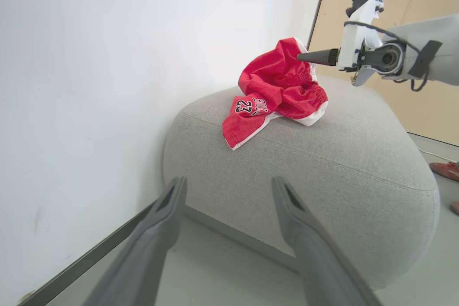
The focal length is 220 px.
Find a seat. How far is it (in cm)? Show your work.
Position in the image: (339, 145)
Edges: (174, 121), (439, 212)
Span in pixels = √((439 - 174)² + (212 - 121)²) = 280 px
Actual span ≈ 52.4 cm
Distance = focal length · actual span / span in pixels = 220 · 52.4 / 280 = 41.2 cm
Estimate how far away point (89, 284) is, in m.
0.45
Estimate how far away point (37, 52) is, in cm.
27.1
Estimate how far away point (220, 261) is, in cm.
54.1
